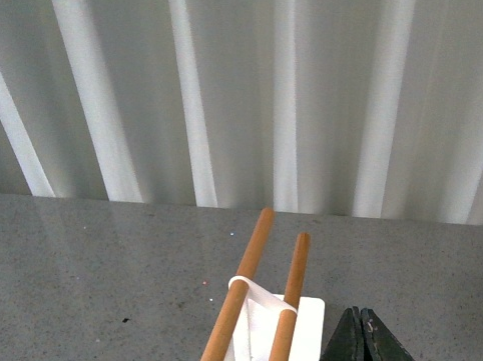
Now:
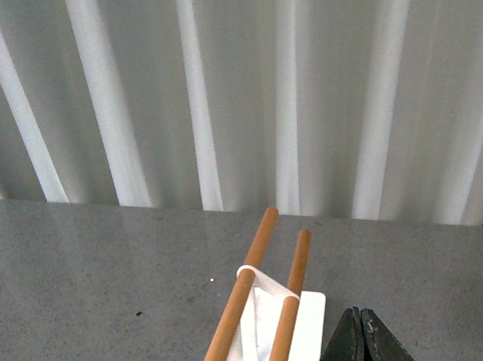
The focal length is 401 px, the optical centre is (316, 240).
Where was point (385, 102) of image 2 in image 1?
[389, 95]
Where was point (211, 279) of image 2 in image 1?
[204, 282]
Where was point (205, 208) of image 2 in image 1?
[199, 204]
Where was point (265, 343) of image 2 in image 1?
[259, 354]
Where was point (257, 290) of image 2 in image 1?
[250, 301]
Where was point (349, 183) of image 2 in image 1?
[350, 180]
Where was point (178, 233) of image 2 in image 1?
[170, 231]
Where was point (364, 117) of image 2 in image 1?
[367, 110]
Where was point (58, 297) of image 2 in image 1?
[40, 301]
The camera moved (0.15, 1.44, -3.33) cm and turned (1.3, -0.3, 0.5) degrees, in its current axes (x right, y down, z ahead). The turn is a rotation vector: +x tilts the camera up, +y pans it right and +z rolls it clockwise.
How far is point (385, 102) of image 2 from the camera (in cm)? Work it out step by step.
Same point in image 1: (389, 95)
Lens distortion: small
With the camera's turn undone = (389, 95) rotated by (-1.3, 0.3, -0.5) degrees = (389, 104)
Disparity in x = 389 - 385 = 4 px, too small to triangulate
Depth ~ 60.4 cm
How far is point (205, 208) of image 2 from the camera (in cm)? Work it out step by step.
Same point in image 1: (199, 204)
Lens distortion: small
With the camera's turn undone = (199, 204) rotated by (-1.3, 0.3, -0.5) degrees = (201, 214)
Disparity in y = 214 - 208 = 6 px, too small to triangulate
Depth ~ 74.4 cm
